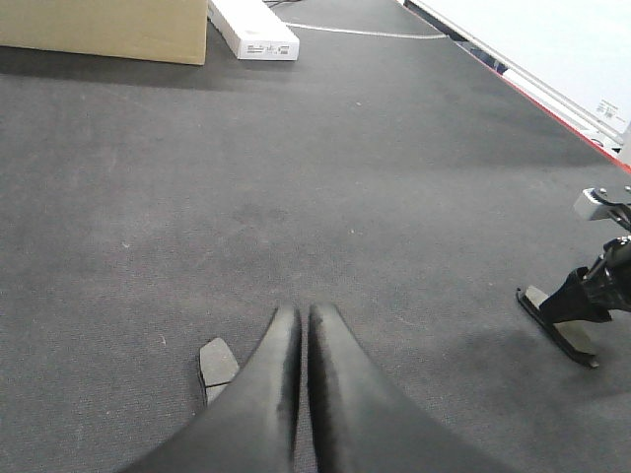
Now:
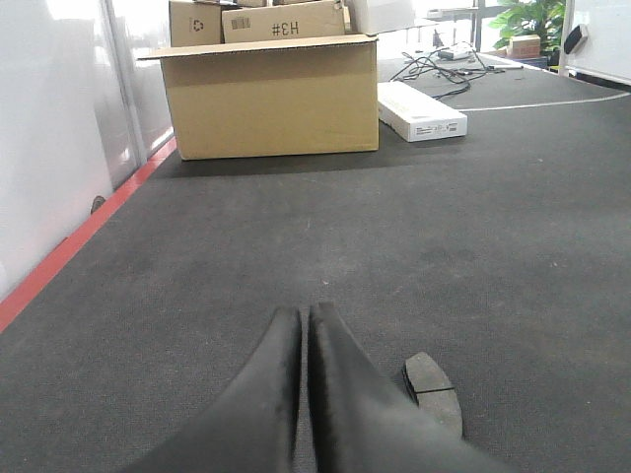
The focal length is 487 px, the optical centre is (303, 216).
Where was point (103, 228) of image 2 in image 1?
out of view
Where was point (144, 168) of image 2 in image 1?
out of view
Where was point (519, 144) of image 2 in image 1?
[343, 81]
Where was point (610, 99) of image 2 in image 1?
[429, 38]
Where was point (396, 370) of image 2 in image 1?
[190, 356]
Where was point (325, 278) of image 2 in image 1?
[127, 239]
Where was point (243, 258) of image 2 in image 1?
[26, 205]
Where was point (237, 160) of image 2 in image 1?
[27, 51]
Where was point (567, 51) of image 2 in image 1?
out of view
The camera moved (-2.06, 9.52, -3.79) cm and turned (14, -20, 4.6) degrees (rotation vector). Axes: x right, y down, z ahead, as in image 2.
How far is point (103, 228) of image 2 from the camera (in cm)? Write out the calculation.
Same point in image 1: out of view, so can't triangulate
Depth ~ 80.1 cm
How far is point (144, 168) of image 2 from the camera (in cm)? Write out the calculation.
Same point in image 1: out of view, so can't triangulate
Depth ~ 110.3 cm
